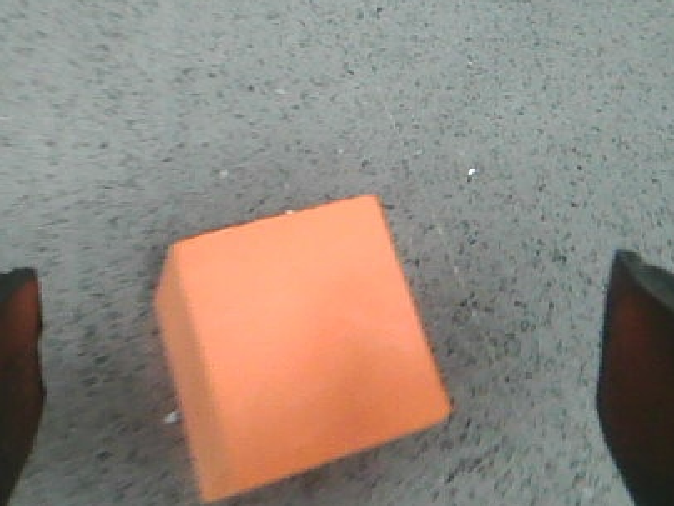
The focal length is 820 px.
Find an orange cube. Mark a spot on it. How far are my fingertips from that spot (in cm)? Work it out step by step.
Where the fingertips would meet: at (316, 369), depth ≈ 11.6 cm
Orange cube: at (302, 359), depth ≈ 20.1 cm
Ahead = object depth − fingertip depth = 20.1 − 11.6 = 8.5 cm
Right of the fingertips ≈ -0.4 cm
Down from the fingertips ≈ 2.2 cm
Distance = √(ahead² + right² + down²) = √(8.5² + (-0.4)² + 2.2²) = 8.8 cm
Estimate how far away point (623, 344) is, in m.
0.11
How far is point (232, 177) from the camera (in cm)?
28.8
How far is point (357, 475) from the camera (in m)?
0.26
